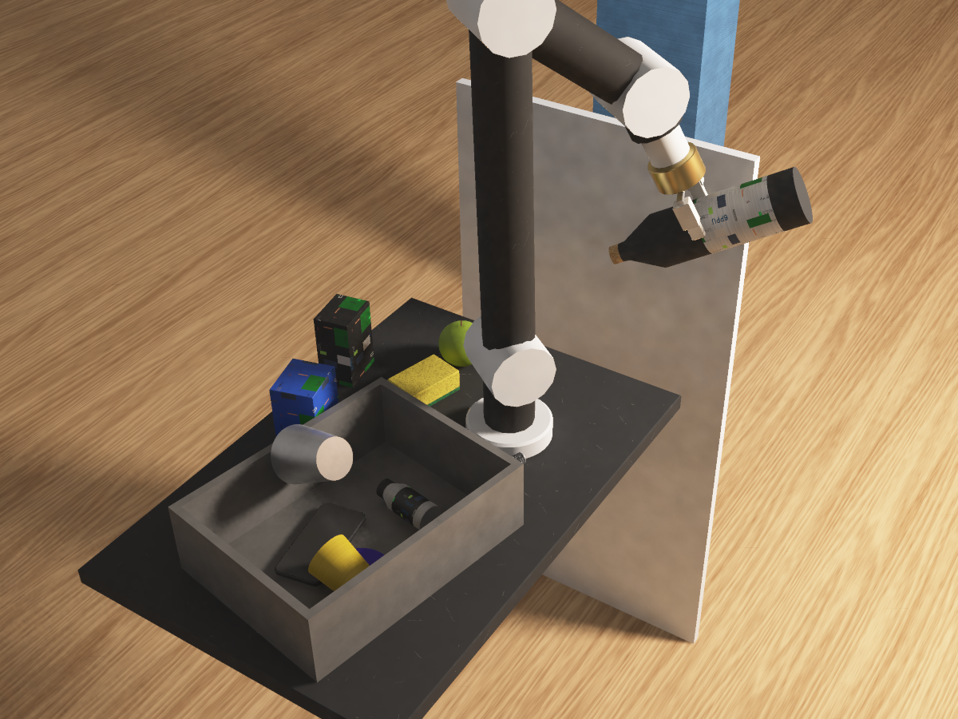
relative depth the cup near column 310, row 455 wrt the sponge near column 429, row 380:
-0.32 m
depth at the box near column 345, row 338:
2.10 m
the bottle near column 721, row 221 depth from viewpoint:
1.91 m
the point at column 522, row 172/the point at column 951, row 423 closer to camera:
The point at column 522, row 172
